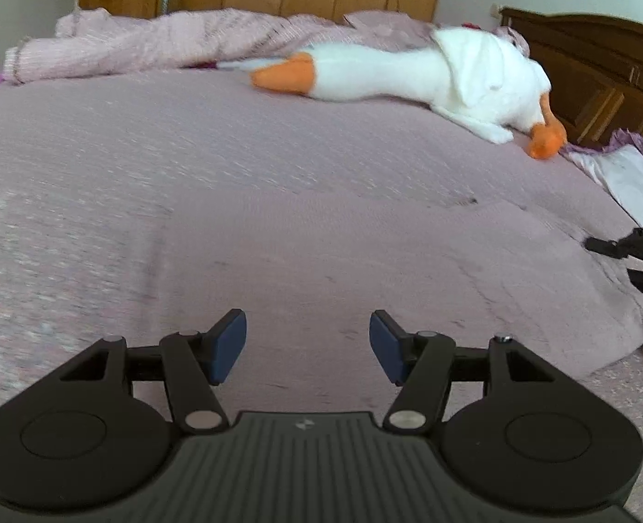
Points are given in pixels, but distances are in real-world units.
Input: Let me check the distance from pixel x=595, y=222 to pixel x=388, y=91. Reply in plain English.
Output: Somewhere around 0.519 metres.
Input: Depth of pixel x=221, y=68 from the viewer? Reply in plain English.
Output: That's 0.759 metres.
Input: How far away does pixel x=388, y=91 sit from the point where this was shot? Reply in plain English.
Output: The depth is 0.701 metres.
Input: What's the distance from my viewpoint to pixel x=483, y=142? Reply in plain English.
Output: Pixel x=483, y=142 sits about 0.656 metres away.
